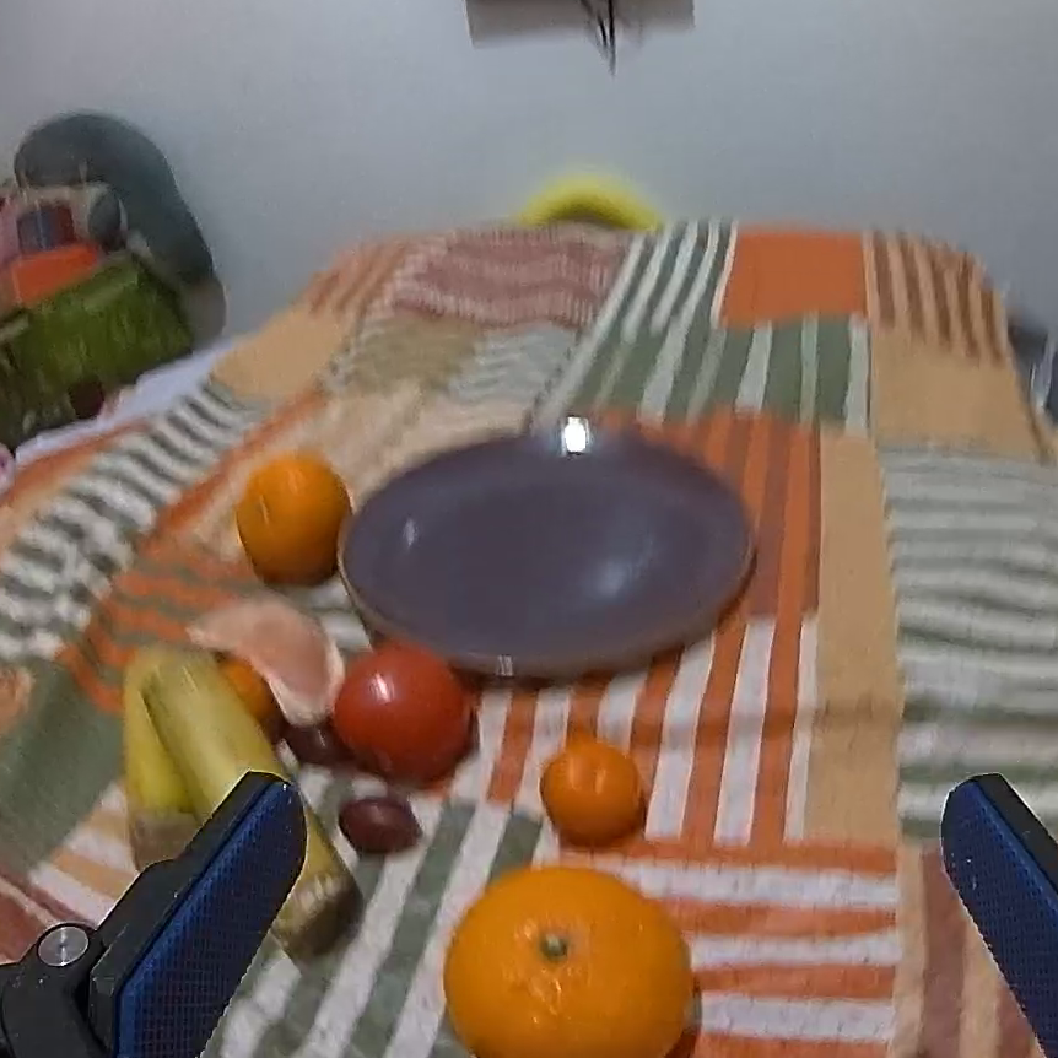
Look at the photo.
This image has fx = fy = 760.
In 'from the camera, the glossy red tomato at (403,713) is on the ___ of the large orange at (568,977)', which option is incorrect, right or left?

right

Someone behind the camera has a finger on the small mandarin at (593,793). Should I tell them to slide it left or right to reach the glossy red tomato at (403,713)?

left

With one ping from a sonar on the camera, would it pick up the echo off the large orange at (568,977) before the one off the glossy red tomato at (403,713)?

yes

